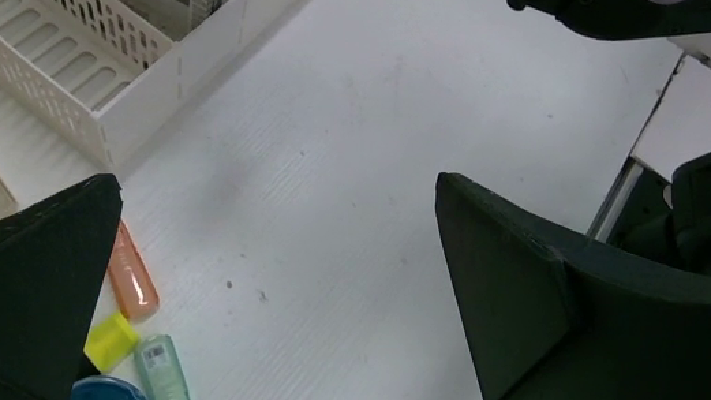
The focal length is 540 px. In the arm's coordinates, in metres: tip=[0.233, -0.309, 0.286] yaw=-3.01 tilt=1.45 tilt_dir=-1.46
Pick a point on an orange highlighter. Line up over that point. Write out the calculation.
Orange highlighter: at (137, 296)
Spot straight below the gripper: (219, 352)
Gap right in the picture ≈ -0.061 m
Gap up in the picture ≈ 0.033 m
Picture right, in the arm's axes = (cos(yaw), sin(yaw)) = (cos(-3.01), sin(-3.01)) = (-0.991, -0.131)
Picture up, in the arm's axes = (-sin(yaw), cos(yaw)) = (0.131, -0.991)
Move = gap right × picture right + gap up × picture up = -0.061 × (-0.991, -0.131) + 0.033 × (0.131, -0.991) = (0.065, -0.025) m
New position = tip + move = (0.233, -0.309) + (0.065, -0.025) = (0.298, -0.334) m
Length of the move = √(0.065² + (-0.025)²) = 0.070 m
Lined up before moving (within 0.02 m)? 0.070 ≥ 0.02, so no
